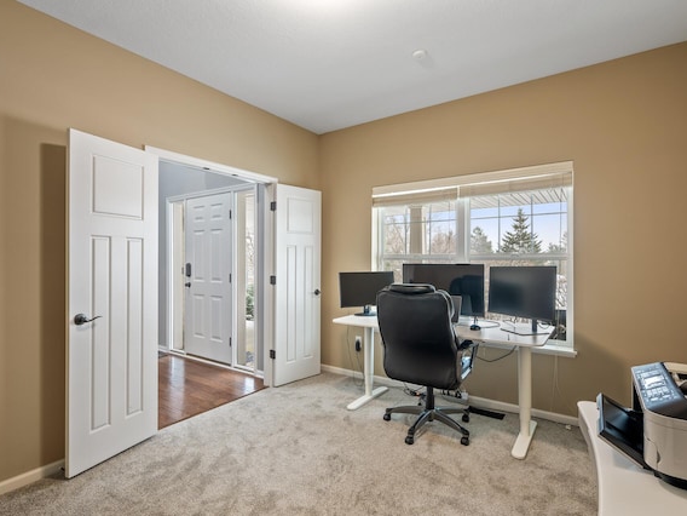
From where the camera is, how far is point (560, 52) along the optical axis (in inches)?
103

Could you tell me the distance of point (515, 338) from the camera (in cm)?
259

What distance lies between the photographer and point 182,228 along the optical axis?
5.05 meters

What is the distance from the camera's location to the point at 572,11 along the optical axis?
218cm

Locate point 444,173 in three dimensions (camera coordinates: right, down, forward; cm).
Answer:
(94, -79, 345)

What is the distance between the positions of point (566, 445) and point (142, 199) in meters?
3.38

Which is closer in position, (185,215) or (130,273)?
(130,273)

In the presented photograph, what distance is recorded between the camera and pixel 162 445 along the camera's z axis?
98.5 inches

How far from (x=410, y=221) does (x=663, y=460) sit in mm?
2875

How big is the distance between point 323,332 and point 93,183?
9.03 feet

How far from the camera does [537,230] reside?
307 cm

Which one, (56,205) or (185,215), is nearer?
(56,205)

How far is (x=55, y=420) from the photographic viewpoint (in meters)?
2.20

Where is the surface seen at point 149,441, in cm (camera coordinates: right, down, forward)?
(-137, 129, 254)

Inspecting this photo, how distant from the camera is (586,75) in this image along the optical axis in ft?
9.21

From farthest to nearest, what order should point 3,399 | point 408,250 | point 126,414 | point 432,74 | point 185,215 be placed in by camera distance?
point 185,215, point 408,250, point 432,74, point 126,414, point 3,399

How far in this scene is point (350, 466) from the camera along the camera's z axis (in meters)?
2.27

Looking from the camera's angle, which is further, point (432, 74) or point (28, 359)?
point (432, 74)

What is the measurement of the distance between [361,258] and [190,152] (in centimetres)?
196

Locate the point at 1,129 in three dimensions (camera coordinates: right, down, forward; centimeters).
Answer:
(-190, -71, 198)

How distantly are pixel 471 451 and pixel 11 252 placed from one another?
121 inches

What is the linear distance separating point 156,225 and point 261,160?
1324 mm

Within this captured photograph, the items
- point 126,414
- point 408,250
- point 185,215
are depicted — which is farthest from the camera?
point 185,215
